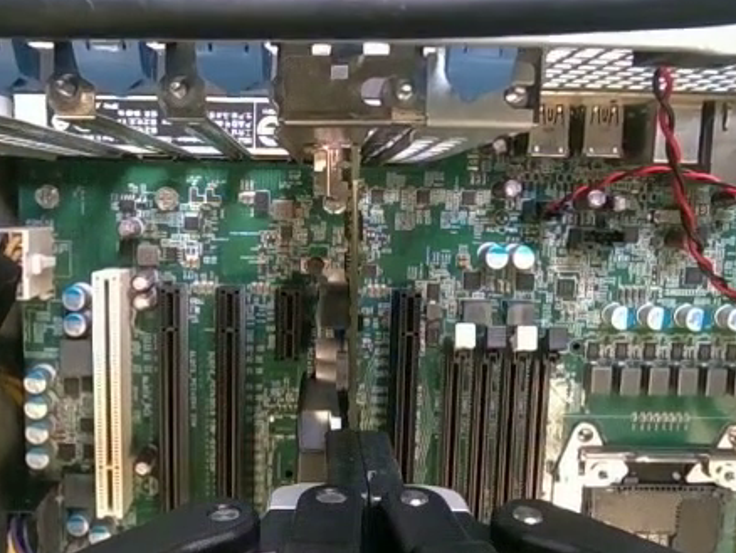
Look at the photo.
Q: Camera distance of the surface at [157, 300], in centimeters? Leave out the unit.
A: 22.3
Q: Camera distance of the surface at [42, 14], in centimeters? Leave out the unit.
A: 7.2
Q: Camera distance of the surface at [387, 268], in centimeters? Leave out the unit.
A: 23.5
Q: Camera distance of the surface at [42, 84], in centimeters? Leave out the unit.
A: 11.2
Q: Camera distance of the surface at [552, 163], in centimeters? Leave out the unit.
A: 23.4
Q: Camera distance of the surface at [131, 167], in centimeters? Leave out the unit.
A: 22.4
